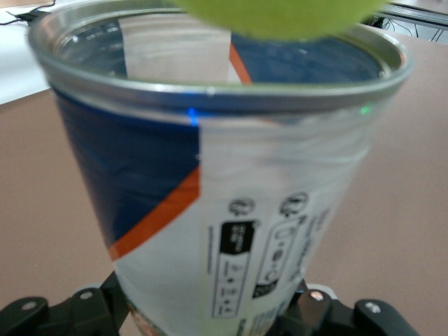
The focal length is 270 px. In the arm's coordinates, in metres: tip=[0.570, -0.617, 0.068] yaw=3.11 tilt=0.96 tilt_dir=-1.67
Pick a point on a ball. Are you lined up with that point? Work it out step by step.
Ball: at (280, 17)
Where the gripper would land if lowered vertically: (205, 319)
Offset right in the picture ≈ 0.021 m
Offset up in the picture ≈ 0.036 m
Picture right, in the arm's axes = (cos(yaw), sin(yaw)) = (cos(3.11), sin(3.11)) = (-1.000, 0.032)
Picture up, in the arm's axes = (-sin(yaw), cos(yaw)) = (-0.032, -1.000)
Move = offset right × picture right + offset up × picture up = 0.021 × (-1.000, 0.032) + 0.036 × (-0.032, -1.000) = (-0.022, -0.035) m
Target = tip + move = (0.570, -0.617) + (-0.022, -0.035) = (0.548, -0.652) m
Length of the move = √((-0.022)² + (-0.035)²) = 0.041 m
Lined up (within 0.02 m)? 0.041 ≥ 0.02, so no
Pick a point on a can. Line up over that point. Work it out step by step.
Can: at (231, 210)
Where the gripper would land if lowered vertically: (205, 319)
Offset right in the picture ≈ 0.002 m
Offset up in the picture ≈ -0.041 m (measured parallel to the ground, though from here the point appears above the landing spot)
Picture right, in the arm's axes = (cos(yaw), sin(yaw)) = (cos(3.11), sin(3.11)) = (-1.000, 0.032)
Picture up, in the arm's axes = (-sin(yaw), cos(yaw)) = (-0.032, -1.000)
Move = offset right × picture right + offset up × picture up = 0.002 × (-1.000, 0.032) + (-0.041) × (-0.032, -1.000) = (-0.001, 0.041) m
Target = tip + move = (0.570, -0.617) + (-0.001, 0.041) = (0.569, -0.576) m
Length of the move = √((-0.001)² + 0.041²) = 0.041 m
Lined up already (within 0.02 m)? 0.041 ≥ 0.02, so no
